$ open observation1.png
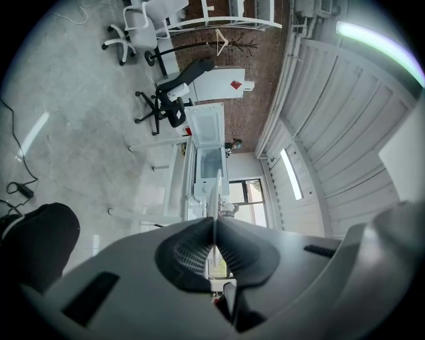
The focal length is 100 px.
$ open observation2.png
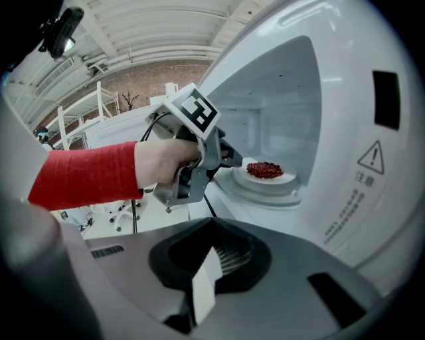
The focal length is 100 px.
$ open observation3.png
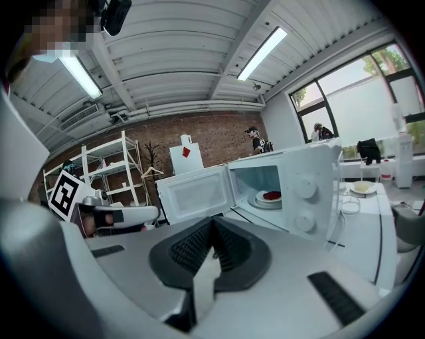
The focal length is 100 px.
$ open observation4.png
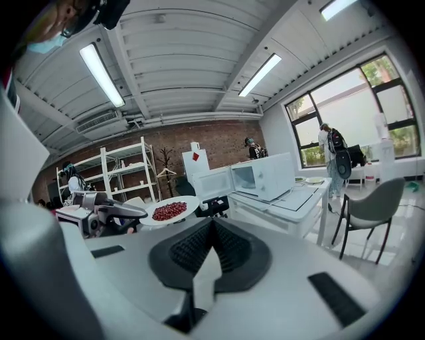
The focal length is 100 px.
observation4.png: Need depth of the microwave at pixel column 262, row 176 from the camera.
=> 46.3 cm
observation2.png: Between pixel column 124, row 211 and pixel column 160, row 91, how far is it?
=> 197.2 cm
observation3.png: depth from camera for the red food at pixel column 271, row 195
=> 38.2 cm
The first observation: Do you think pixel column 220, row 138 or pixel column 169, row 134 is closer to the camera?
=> Pixel column 220, row 138
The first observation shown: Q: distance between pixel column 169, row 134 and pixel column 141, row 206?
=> 133.8 cm
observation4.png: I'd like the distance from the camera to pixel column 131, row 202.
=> 122.6 cm
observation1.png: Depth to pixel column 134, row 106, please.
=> 87.0 cm
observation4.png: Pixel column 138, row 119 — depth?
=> 173.4 cm
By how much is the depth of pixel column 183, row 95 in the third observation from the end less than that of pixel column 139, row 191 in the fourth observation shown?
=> 192.4 cm
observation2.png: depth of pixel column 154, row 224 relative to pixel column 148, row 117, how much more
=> 82.7 cm
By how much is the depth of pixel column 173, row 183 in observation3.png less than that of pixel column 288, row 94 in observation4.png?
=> 148.3 cm
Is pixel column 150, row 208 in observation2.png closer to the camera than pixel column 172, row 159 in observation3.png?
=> Yes
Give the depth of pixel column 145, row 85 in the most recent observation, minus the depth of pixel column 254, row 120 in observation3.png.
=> -143.5 cm
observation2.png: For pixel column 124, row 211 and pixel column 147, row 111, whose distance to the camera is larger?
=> Pixel column 124, row 211
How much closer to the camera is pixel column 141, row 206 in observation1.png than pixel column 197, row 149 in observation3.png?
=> 67.8 cm
